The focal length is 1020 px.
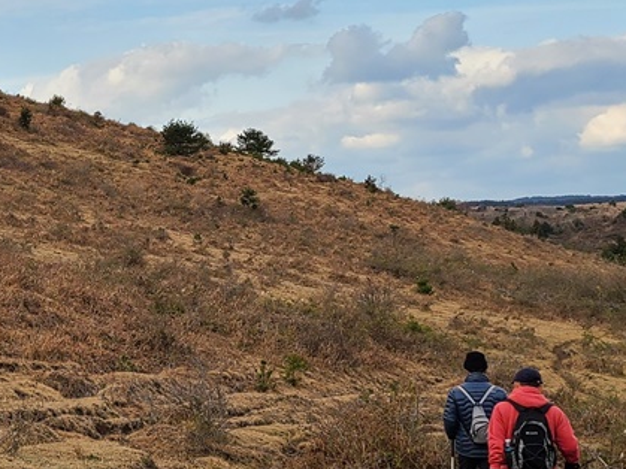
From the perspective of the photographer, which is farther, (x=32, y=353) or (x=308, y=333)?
(x=308, y=333)

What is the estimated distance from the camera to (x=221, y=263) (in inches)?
970

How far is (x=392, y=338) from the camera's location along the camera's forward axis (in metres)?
19.9

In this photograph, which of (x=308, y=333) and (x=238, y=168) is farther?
(x=238, y=168)

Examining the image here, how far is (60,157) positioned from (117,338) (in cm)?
1815

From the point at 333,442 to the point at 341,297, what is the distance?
11.1 m

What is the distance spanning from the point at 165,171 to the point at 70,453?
82.6ft

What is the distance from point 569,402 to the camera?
16187 millimetres

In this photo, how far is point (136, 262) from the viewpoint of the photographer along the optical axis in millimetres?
21253

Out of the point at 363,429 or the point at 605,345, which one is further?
the point at 605,345

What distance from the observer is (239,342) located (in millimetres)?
17336

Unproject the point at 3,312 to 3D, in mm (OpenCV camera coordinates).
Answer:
(-4686, 1189, 14917)

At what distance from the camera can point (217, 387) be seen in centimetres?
1408

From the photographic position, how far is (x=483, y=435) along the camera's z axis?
385 inches

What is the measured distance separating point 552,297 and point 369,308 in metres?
9.40

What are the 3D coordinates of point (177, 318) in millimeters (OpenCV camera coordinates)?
(-2348, 1449, 17339)

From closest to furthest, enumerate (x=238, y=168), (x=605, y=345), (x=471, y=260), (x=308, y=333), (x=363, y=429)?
(x=363, y=429) < (x=308, y=333) < (x=605, y=345) < (x=471, y=260) < (x=238, y=168)

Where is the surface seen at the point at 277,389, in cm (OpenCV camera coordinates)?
(-57, 230, 1527)

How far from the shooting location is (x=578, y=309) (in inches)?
1107

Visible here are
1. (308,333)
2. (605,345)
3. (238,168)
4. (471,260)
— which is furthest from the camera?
(238,168)

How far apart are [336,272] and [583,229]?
6166cm

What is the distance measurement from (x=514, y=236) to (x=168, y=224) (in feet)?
64.5

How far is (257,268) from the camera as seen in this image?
25242 mm
